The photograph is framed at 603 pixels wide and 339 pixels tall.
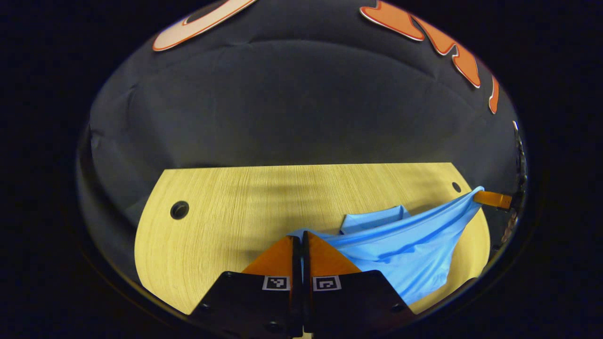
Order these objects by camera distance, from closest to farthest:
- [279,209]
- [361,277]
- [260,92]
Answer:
1. [361,277]
2. [260,92]
3. [279,209]

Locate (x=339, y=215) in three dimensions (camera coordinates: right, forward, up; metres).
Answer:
(0.077, 0.281, -0.095)

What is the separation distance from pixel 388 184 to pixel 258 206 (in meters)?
0.320

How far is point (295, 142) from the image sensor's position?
0.305 m

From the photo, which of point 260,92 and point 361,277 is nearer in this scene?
point 361,277

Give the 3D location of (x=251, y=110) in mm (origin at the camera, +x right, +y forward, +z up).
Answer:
(-84, 228, 123)

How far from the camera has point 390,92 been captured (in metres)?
0.199

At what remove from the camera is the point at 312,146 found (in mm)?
318

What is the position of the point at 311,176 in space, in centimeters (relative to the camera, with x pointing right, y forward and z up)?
(2.4, 35.8, -0.7)

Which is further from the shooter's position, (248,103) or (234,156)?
(234,156)

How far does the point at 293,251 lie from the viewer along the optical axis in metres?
0.103

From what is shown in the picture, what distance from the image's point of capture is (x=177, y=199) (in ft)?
0.947

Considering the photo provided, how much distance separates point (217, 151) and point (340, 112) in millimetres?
276

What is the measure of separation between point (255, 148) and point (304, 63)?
0.216m

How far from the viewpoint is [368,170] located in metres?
0.376

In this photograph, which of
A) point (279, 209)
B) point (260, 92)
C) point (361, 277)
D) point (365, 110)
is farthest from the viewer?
point (279, 209)

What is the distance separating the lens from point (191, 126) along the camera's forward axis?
0.760ft

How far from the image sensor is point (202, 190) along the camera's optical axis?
31.7 cm

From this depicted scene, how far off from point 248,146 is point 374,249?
13.06 inches

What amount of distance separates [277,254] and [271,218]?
183mm

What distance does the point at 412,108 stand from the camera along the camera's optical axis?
21.5cm

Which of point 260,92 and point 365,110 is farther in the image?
point 365,110

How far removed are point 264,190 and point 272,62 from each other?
28.2cm
